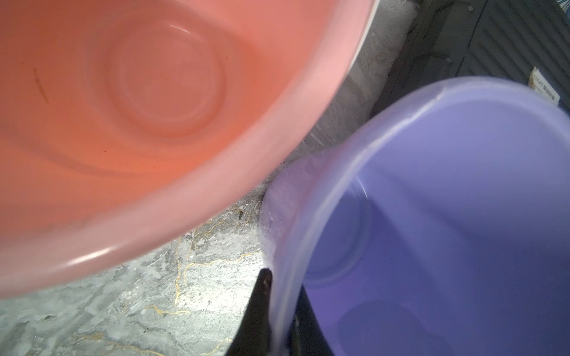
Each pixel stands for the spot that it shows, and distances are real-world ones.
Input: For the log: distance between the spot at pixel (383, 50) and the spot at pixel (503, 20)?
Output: About 0.124 metres, straight-line.
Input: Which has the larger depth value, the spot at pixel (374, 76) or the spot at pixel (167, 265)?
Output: That's the spot at pixel (374, 76).
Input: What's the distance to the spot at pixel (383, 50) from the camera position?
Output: It's roughly 0.268 metres from the lens.
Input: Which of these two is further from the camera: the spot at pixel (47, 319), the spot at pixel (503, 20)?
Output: Probably the spot at pixel (503, 20).
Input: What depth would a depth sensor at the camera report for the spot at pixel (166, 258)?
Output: About 0.209 metres.
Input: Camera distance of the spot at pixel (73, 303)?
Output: Somewhere near 0.188 metres.
